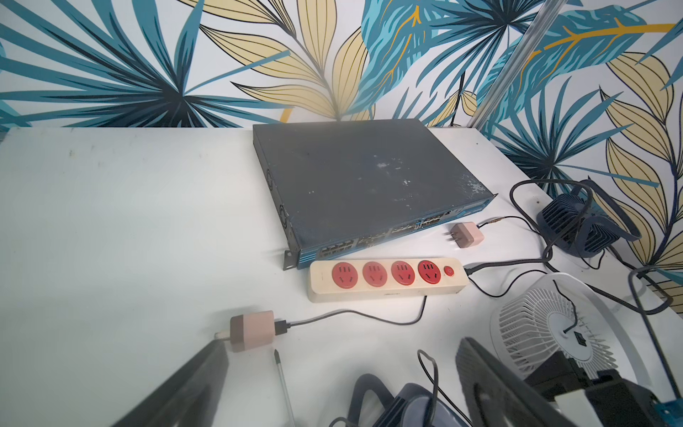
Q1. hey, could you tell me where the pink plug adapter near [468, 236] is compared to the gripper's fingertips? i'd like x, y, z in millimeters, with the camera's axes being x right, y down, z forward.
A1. (237, -9, 350)

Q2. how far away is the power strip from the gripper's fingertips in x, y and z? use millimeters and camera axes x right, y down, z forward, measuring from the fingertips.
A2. (19, 36, 235)

